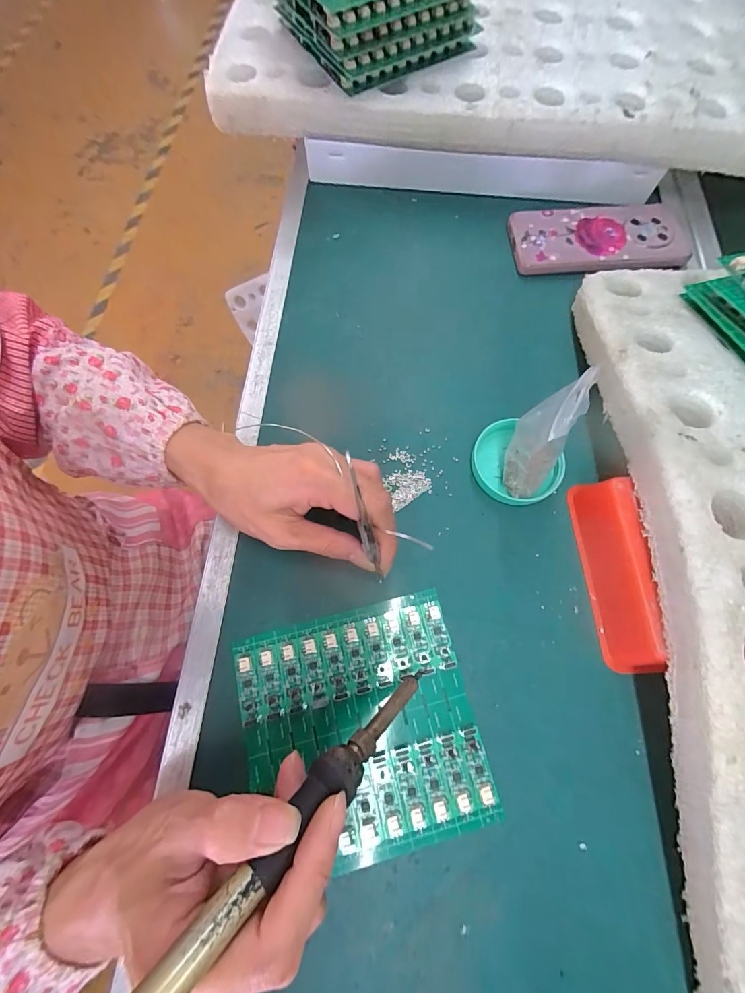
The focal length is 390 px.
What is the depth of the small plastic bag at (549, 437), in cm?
25.7
